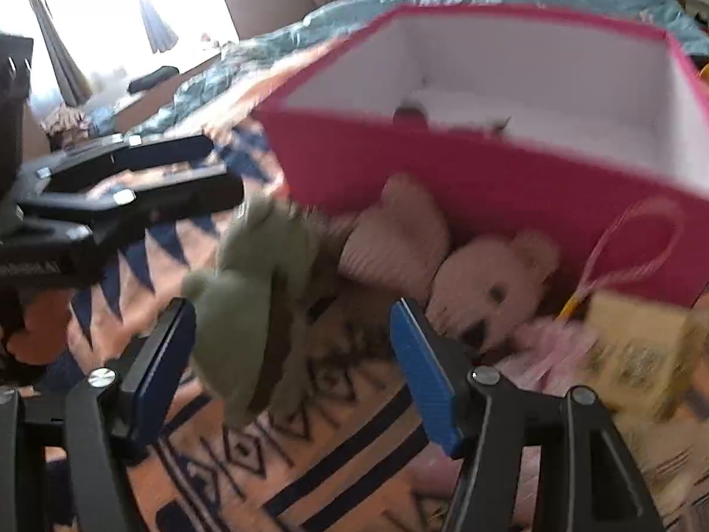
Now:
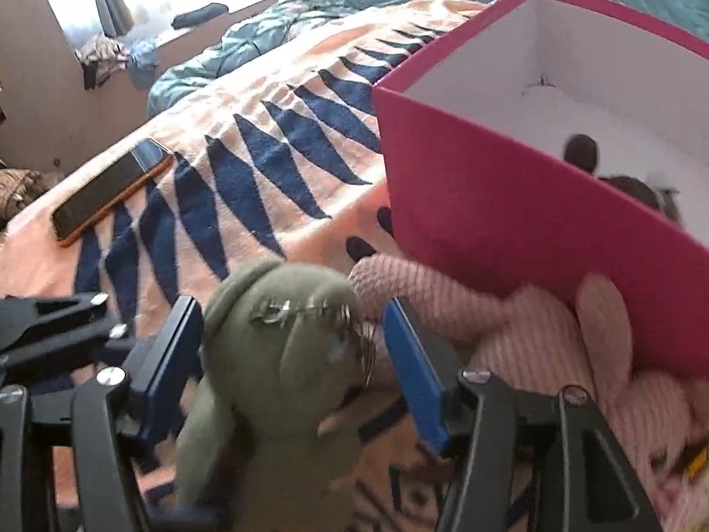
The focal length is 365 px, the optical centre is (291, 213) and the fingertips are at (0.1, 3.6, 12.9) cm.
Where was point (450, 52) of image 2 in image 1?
[318, 72]
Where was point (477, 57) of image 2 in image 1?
[350, 72]
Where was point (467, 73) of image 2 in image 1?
[343, 87]
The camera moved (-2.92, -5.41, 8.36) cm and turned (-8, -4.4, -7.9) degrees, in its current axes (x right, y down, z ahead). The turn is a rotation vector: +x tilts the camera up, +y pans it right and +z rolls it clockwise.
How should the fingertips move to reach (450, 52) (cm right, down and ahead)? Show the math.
In image 1: (318, 72)
Lens distortion: too large to triangulate
Estimated depth ~ 16.8 cm
Right of the camera ~ 8.5 cm
Down from the camera ~ -8.6 cm
From the fingertips = (right, down, depth) - fingertips = (8.5, -8.6, 16.8) - (0.1, 3.6, 12.9) = (8.4, -12.2, 3.9) cm
Between the fingers? no
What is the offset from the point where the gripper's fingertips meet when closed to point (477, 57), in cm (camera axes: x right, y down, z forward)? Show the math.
In image 1: (350, 72)
Lens distortion: too large to triangulate
Estimated depth ~ 18.7 cm
Right of the camera ~ 11.3 cm
Down from the camera ~ -9.5 cm
From the fingertips = (right, down, depth) - fingertips = (11.3, -9.5, 18.7) - (0.1, 3.6, 12.9) = (11.2, -13.1, 5.8) cm
Between the fingers? no
